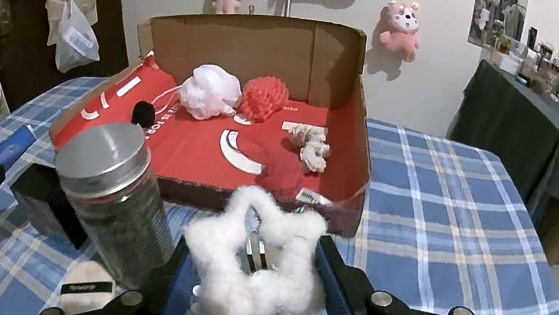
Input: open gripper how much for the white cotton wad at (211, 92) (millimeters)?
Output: 88 millimeters.
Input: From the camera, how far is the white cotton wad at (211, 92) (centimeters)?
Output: 37.8 centimeters.
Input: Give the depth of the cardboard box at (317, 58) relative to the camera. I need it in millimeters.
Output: 403 millimeters.
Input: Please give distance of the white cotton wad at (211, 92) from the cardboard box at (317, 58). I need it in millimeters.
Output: 167 millimeters.
